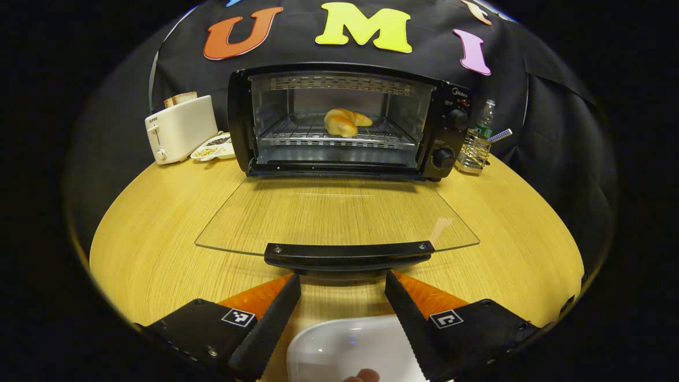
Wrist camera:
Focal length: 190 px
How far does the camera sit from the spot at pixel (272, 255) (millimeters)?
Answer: 123 mm.
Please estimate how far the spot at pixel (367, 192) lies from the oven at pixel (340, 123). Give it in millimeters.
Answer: 115 mm.
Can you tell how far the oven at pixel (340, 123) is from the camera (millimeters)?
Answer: 230 mm.
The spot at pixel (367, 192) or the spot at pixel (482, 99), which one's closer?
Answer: The spot at pixel (367, 192).
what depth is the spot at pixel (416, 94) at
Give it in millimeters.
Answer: 214 mm.
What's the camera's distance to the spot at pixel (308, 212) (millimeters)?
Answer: 220 mm.
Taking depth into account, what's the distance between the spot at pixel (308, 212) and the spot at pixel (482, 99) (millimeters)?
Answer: 778 mm.
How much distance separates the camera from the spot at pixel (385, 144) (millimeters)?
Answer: 249 mm.
